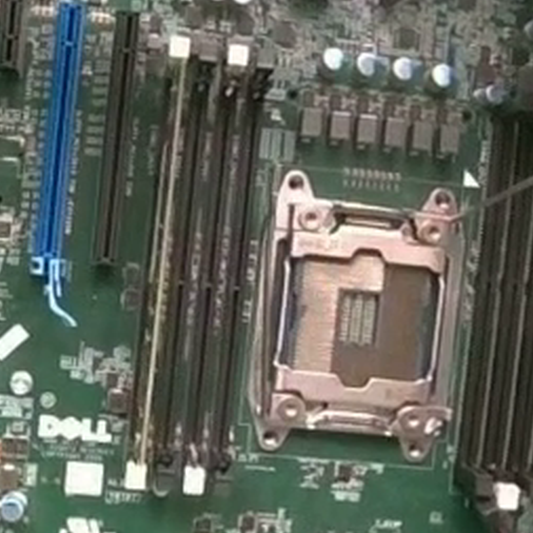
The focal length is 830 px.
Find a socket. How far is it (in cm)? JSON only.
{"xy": [359, 312], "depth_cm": 30.4}
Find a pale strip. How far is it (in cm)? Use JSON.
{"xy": [154, 281], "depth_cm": 29.7}
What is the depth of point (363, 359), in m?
0.304
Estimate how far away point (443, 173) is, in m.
0.307
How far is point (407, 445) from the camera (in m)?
0.308
